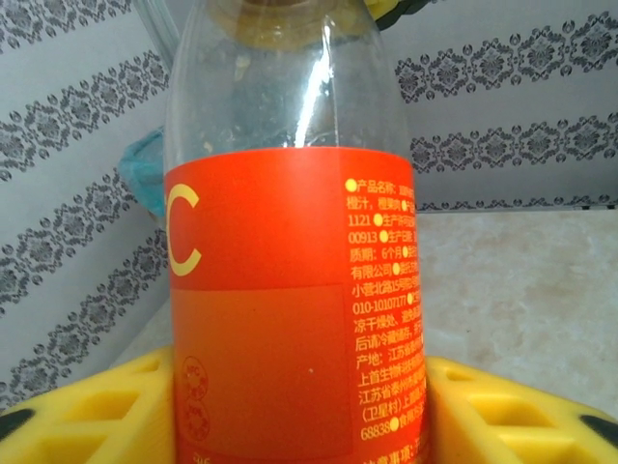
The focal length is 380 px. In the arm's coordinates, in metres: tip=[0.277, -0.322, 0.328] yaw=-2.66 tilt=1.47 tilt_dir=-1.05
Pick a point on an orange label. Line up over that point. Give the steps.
Orange label: at (291, 291)
Going straight down, the gripper lands at: (305, 373)
Offset right in the image: about 0.010 m (measured parallel to the ground, though from here the point appears left of the landing spot)
Offset up in the image: about -0.013 m (measured parallel to the ground, though from here the point appears above the landing spot)
Image right, in the arm's axes = (cos(yaw), sin(yaw)) = (cos(-2.66), sin(-2.66)) = (-0.886, -0.463)
Image up, in the arm's axes = (-sin(yaw), cos(yaw)) = (0.463, -0.886)
Move = offset right * image right + offset up * image up = 0.010 * (-0.886, -0.463) + (-0.013) * (0.463, -0.886) = (-0.015, 0.007) m
Target = tip + move = (0.277, -0.322) + (-0.015, 0.007) = (0.262, -0.315) m
Length of the move = sqrt((-0.015)^2 + 0.007^2) = 0.017 m
Lined up before moving (within 0.02 m)? 0.017 < 0.02, so yes
